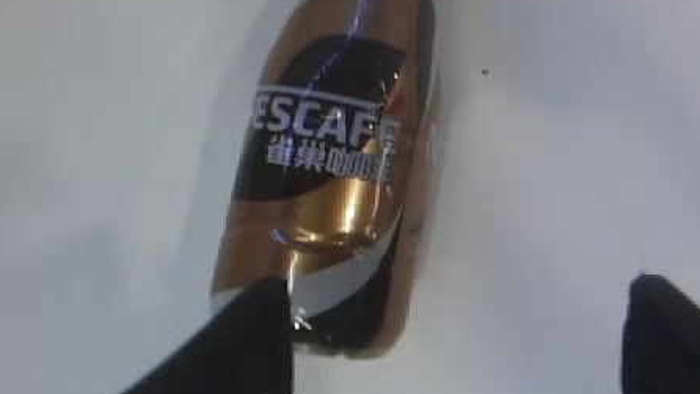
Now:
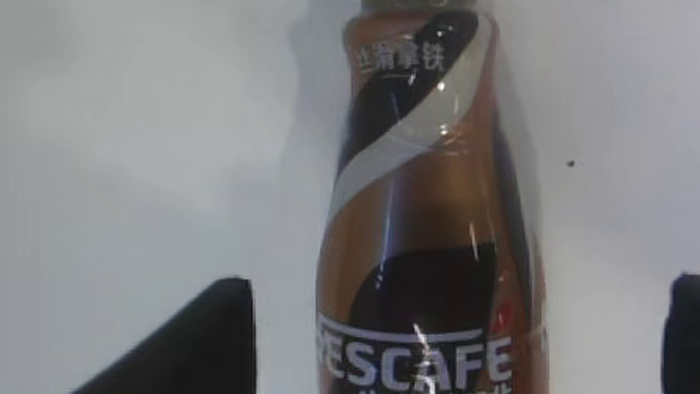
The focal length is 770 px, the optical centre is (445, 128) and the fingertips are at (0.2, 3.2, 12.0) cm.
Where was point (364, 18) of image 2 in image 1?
out of view
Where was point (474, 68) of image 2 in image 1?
out of view
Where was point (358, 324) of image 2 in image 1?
[286, 82]
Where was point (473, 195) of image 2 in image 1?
[399, 13]
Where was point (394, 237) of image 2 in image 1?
[333, 23]
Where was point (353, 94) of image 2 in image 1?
out of view
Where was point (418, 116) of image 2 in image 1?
out of view
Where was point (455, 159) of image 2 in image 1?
out of view
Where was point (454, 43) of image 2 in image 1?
out of view
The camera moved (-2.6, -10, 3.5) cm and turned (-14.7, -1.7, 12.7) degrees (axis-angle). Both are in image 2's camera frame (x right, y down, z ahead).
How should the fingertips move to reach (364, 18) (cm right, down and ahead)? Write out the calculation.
Same point in image 1: out of view, so can't triangulate
Depth: about 17.7 cm
Right of the camera = (x - centre x) * depth / focal length = (364 - 445) * 17.7 / 770 = -1.9 cm
Down from the camera = (y - centre y) * depth / focal length = (18 - 128) * 17.7 / 770 = -2.5 cm
Offset = (right, down, depth) - fingertips = (-1.9, -2.5, 17.7) - (0.2, 3.2, 12.0) = (-2.1, -5.7, 5.7) cm
Between the fingers? no
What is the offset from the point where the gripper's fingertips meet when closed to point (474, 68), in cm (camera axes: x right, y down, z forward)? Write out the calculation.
Same point in image 1: out of view, so can't triangulate
Depth: about 17.6 cm
Right of the camera = (x - centre x) * depth / focal length = (474 - 445) * 17.6 / 770 = 0.7 cm
Down from the camera = (y - centre y) * depth / focal length = (68 - 128) * 17.6 / 770 = -1.4 cm
Offset = (right, down, depth) - fingertips = (0.7, -1.4, 17.6) - (0.2, 3.2, 12.0) = (0.5, -4.6, 5.6) cm
Between the fingers? no
